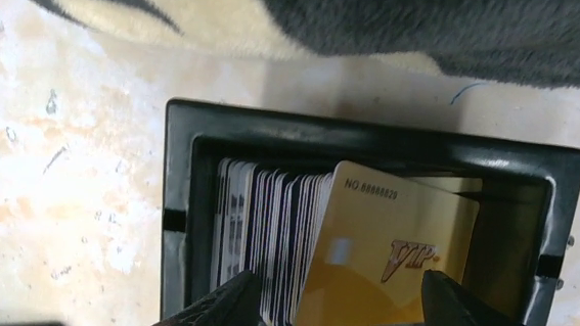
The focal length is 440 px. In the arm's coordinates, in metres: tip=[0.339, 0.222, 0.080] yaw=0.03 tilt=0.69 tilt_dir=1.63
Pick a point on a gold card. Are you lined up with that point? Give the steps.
Gold card: at (392, 254)
Going straight down, the gripper lands at: (342, 277)
Error right in the image ~ 0.017 m
Error up in the image ~ 0.005 m
Image right, in the arm's axes = (cos(yaw), sin(yaw)) = (cos(0.03), sin(0.03)) = (1.000, 0.030)
Image up, in the arm's axes = (-sin(yaw), cos(yaw)) = (-0.030, 1.000)
Move = error right * image right + error up * image up = 0.017 * (1.000, 0.030) + 0.005 * (-0.030, 1.000) = (0.017, 0.006) m
New position = tip + move = (0.339, 0.222) + (0.017, 0.006) = (0.356, 0.228) m
Length of the move = sqrt(0.017**2 + 0.006**2) = 0.018 m
Lined up (within 0.02 m)? 0.018 < 0.02, so yes
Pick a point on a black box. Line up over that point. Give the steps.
Black box: at (370, 142)
Going straight down, the gripper lands at: (342, 277)
Error right in the image ~ 0.008 m
Error up in the image ~ 0.045 m
Image right, in the arm's axes = (cos(yaw), sin(yaw)) = (cos(0.03), sin(0.03)) = (1.000, 0.030)
Image up, in the arm's axes = (-sin(yaw), cos(yaw)) = (-0.030, 1.000)
Move = error right * image right + error up * image up = 0.008 * (1.000, 0.030) + 0.045 * (-0.030, 1.000) = (0.007, 0.045) m
New position = tip + move = (0.339, 0.222) + (0.007, 0.045) = (0.346, 0.267) m
Length of the move = sqrt(0.007**2 + 0.045**2) = 0.046 m
Already lined up (within 0.02 m)? 0.046 >= 0.02, so no
